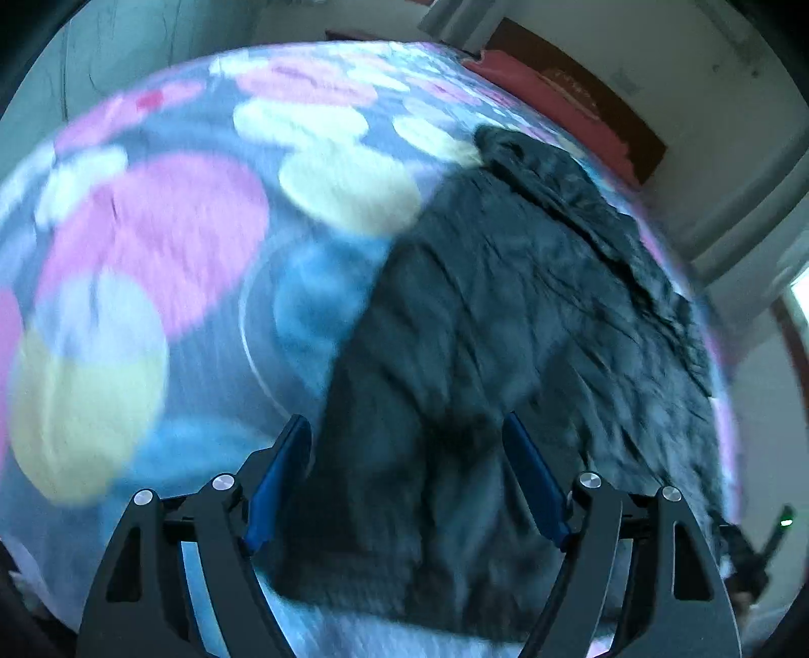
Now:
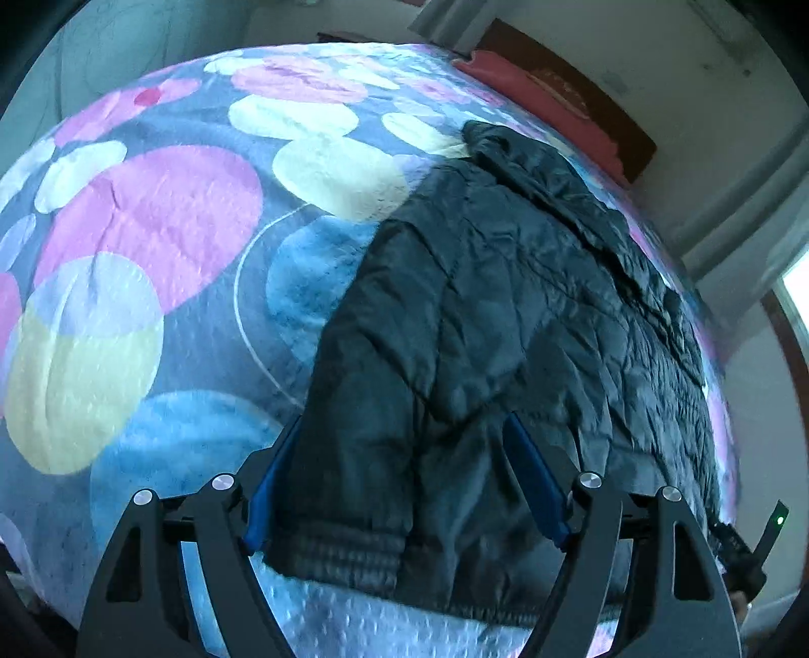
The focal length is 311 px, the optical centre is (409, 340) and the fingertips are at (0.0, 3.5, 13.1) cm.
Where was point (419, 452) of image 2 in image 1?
[432, 481]
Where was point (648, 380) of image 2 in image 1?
[659, 396]
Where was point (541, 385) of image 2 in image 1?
[553, 408]
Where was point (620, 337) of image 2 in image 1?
[632, 353]
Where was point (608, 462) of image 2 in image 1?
[616, 482]
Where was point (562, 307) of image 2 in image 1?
[575, 324]
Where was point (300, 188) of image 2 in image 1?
[307, 198]
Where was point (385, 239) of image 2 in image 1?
[398, 259]
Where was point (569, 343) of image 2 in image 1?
[582, 362]
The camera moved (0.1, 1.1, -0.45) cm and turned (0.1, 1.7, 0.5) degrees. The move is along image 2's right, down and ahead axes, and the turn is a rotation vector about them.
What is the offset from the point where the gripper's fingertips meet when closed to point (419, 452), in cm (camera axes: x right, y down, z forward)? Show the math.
Match in image 1: (432, 481)
Lens distortion: too large to triangulate
Depth ≈ 11.2 cm
Right of the camera ≈ 0.4 cm
Down from the camera ≈ 4.2 cm
Offset = (right, down, depth) − fingertips = (0.4, 4.2, 11.2) − (0.0, 3.5, 13.1) = (0.4, 0.7, -1.9) cm
Between the fingers? yes
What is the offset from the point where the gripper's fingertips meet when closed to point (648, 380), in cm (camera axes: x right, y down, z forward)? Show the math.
Match in image 1: (659, 396)
Lens distortion: too large to triangulate
Depth ≈ 21.0 cm
Right of the camera ≈ 20.9 cm
Down from the camera ≈ 3.5 cm
Offset = (right, down, depth) − fingertips = (20.9, 3.5, 21.0) − (0.0, 3.5, 13.1) = (20.9, 0.0, 7.9) cm
Between the fingers? no
